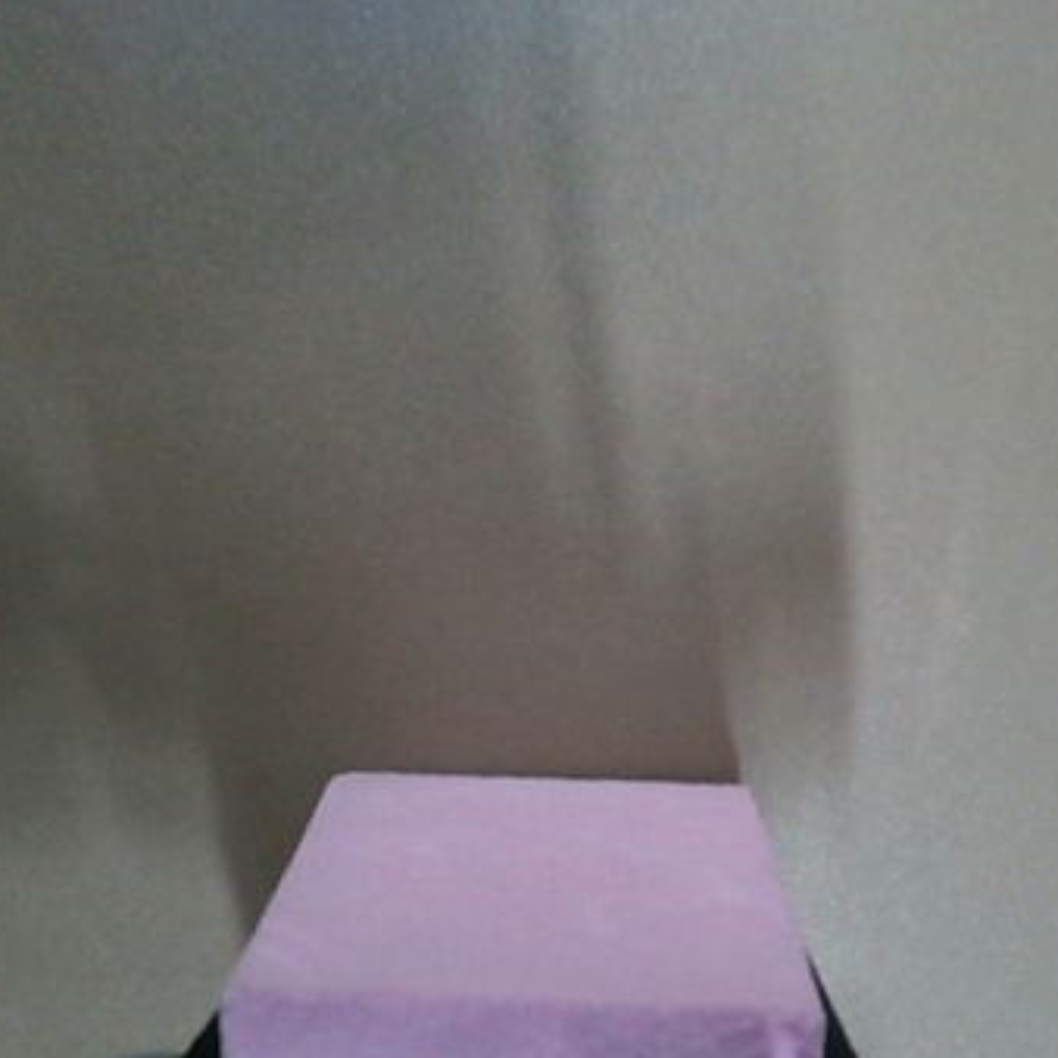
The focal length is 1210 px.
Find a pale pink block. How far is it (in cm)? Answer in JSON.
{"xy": [525, 1028], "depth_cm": 11.5}
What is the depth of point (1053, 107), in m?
0.16
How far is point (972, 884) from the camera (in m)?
0.18
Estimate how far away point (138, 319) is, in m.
0.16
